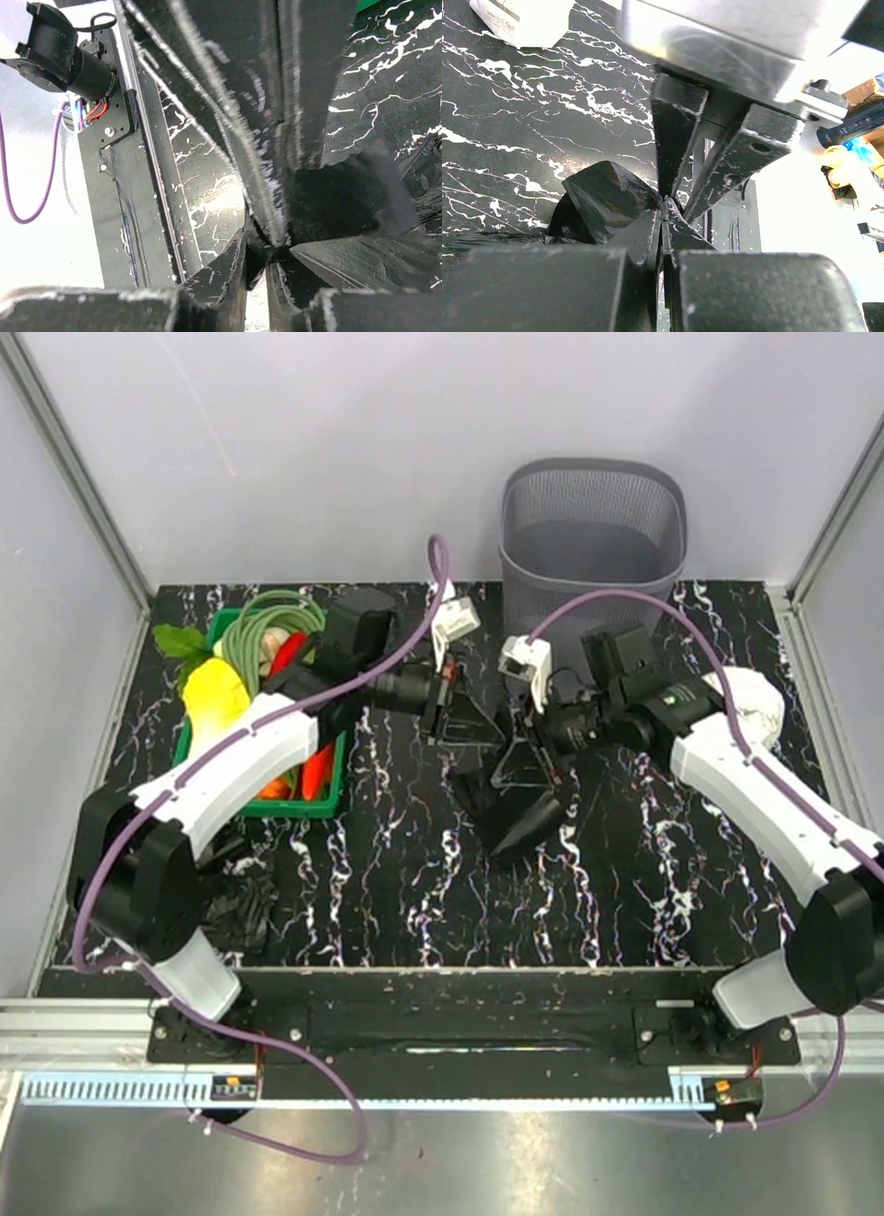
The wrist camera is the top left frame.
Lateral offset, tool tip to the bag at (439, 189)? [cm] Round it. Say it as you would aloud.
Eighteen centimetres to the right

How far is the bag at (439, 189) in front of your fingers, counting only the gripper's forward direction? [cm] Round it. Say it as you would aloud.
Twelve centimetres

